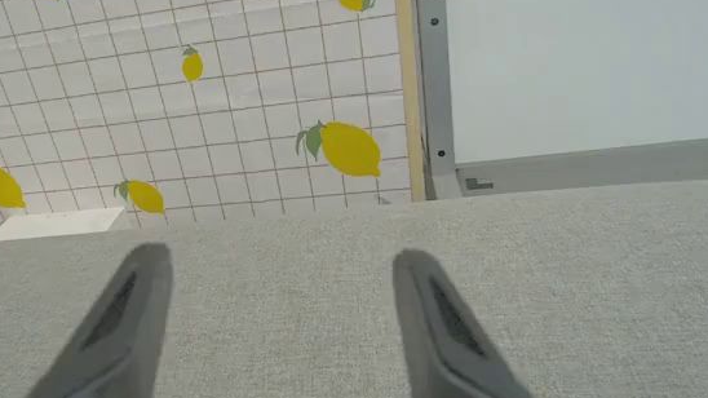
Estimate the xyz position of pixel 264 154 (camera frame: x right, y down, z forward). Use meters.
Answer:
(-0.116, -0.058, 0.820)

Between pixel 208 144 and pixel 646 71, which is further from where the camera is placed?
pixel 646 71

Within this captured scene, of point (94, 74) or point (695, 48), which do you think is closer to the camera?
point (94, 74)

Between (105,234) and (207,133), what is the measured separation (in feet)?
1.328

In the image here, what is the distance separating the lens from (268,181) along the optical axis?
83.8cm

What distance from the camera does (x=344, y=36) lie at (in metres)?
0.743

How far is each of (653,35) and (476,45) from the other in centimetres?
22.4

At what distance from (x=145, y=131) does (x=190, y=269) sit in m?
0.514

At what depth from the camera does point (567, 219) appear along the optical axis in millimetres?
380

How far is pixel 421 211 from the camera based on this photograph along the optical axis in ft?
1.312

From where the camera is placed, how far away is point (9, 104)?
2.650 ft

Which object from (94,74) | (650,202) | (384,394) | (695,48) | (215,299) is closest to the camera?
(384,394)

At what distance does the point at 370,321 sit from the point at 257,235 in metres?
0.110

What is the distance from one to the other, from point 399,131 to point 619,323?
516mm

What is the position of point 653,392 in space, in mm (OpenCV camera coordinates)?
(114, 75, 261)

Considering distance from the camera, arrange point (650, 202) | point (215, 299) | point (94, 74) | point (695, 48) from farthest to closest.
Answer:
1. point (695, 48)
2. point (94, 74)
3. point (650, 202)
4. point (215, 299)

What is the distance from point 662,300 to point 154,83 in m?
0.645

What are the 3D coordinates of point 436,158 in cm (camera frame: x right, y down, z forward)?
(11.4, -5.6, 92.0)

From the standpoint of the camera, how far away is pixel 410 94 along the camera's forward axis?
0.769 meters

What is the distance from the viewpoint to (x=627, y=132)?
96.1 cm

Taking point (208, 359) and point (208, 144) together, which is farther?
point (208, 144)

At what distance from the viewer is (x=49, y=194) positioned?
872 mm

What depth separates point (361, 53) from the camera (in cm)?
75.1
